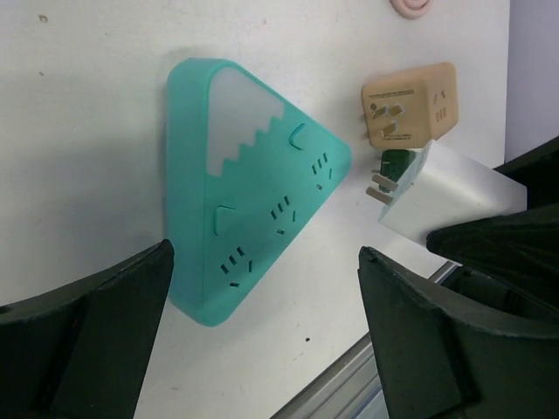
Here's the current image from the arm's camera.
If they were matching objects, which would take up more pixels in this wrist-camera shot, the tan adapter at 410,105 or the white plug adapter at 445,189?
the white plug adapter
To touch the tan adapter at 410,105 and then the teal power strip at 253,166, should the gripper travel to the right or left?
left
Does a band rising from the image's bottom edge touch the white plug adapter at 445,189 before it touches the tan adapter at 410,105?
yes
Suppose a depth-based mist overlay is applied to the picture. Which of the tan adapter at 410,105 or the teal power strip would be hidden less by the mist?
the teal power strip
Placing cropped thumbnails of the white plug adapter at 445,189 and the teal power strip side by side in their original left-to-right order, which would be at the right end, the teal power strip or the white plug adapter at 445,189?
the white plug adapter
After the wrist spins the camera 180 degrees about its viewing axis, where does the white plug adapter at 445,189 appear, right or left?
left
